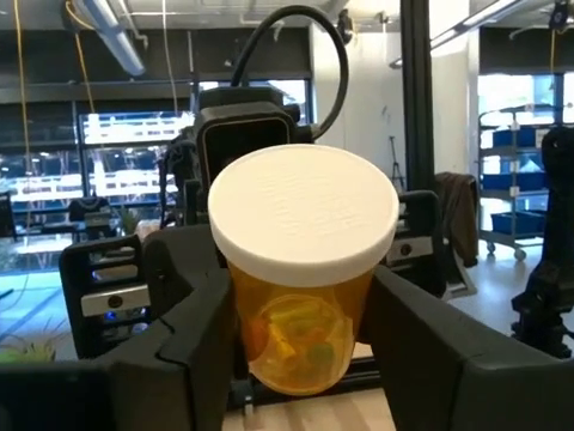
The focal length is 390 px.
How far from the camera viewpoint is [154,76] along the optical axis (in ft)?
12.706

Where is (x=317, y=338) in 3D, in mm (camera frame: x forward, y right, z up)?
(90, 7, -28)

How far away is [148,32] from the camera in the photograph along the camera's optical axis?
384.0 cm

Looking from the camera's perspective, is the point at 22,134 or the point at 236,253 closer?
the point at 236,253

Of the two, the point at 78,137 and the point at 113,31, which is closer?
the point at 113,31

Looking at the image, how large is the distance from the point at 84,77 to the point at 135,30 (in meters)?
0.690

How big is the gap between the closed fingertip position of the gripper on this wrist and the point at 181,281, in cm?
6.0

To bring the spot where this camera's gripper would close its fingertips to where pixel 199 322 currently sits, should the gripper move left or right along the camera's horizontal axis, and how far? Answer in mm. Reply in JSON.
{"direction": "left", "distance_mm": 19}

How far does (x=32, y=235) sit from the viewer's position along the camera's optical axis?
11.291 ft

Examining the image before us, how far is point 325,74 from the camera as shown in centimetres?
437.0

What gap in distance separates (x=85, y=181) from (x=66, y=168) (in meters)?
0.227

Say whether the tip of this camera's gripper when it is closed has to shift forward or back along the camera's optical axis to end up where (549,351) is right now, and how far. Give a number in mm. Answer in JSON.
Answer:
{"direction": "forward", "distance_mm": 615}

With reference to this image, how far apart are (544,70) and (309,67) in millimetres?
2666

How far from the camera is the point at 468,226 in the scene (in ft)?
7.381

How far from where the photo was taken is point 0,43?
3.527 m

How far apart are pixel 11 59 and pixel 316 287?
4.637m

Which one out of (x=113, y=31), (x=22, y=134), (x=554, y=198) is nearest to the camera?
(x=554, y=198)

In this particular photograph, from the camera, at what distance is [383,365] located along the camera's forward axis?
92mm

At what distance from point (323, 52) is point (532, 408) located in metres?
4.673

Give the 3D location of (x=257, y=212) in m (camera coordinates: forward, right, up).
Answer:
(0.082, -0.006, 0.001)

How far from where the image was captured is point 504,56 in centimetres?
444.7

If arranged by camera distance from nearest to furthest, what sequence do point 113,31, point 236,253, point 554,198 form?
point 236,253, point 554,198, point 113,31

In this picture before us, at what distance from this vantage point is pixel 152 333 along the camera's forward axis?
0.067m

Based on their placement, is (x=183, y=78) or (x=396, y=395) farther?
(x=183, y=78)

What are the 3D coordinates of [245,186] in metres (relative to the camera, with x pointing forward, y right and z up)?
(0.088, -0.009, 0.007)

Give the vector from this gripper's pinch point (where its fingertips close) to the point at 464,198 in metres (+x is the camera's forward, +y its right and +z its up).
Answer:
(2.150, 0.999, 0.117)

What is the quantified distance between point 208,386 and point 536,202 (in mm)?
4596
